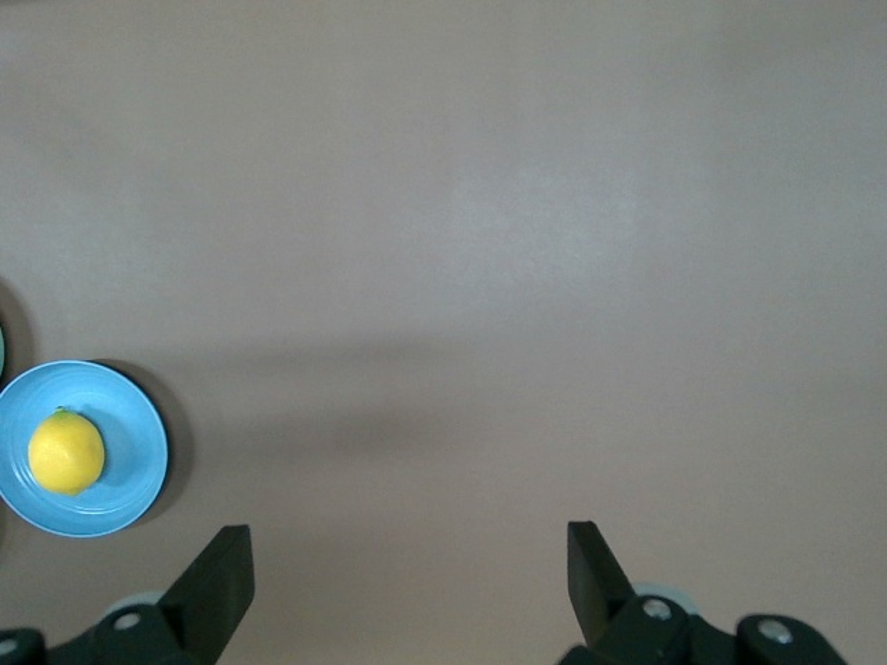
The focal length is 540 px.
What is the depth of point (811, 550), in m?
0.610
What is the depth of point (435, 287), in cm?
58.6
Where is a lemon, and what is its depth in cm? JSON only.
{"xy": [65, 449], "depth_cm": 54.9}
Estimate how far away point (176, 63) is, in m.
0.566
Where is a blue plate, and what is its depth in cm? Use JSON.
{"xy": [93, 391], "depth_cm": 59.3}
